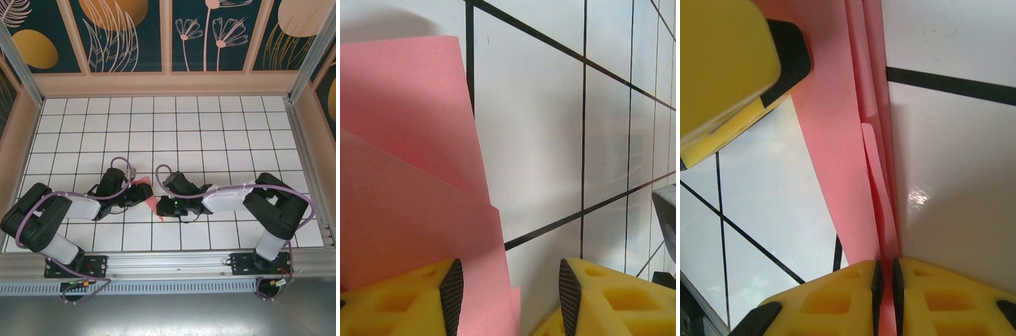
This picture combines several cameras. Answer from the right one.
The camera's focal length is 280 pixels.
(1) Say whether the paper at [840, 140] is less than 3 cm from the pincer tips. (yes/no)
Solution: No
